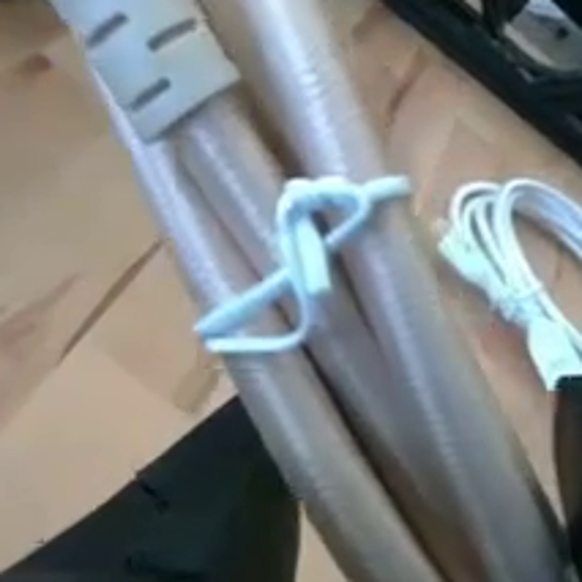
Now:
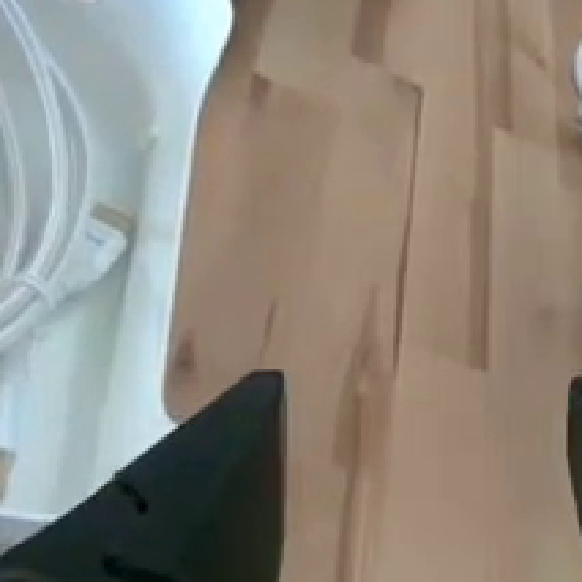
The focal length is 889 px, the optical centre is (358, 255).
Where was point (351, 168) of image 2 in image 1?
[113, 168]
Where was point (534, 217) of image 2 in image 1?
hidden
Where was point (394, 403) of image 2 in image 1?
[28, 398]
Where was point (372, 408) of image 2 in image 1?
out of view
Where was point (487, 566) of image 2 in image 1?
out of view
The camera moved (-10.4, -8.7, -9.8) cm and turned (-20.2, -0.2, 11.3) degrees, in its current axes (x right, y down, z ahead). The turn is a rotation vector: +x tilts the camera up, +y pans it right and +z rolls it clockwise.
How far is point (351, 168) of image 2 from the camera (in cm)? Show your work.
In image 1: (113, 168)
Lens distortion: small
Corrected for the turn = (113, 168) rotated by (20.2, 0.2, -11.3) degrees = (47, -115)
Shift in x = 47 − 351 = -304 px
Pixels from centre = 47 − 358 = -311 px
Depth = (focal length × move right − pixels from centre × move ahead) / shift = (889 × (-10.4) − (-311) × (-9.8)) / (-304) = (-9245.6 − 3047.8) / (-304) = -12293.4 / (-304) = 40.4 cm
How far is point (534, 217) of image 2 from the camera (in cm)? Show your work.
In image 1: hidden, so can't triangulate
Estimated depth ≈ 44.8 cm
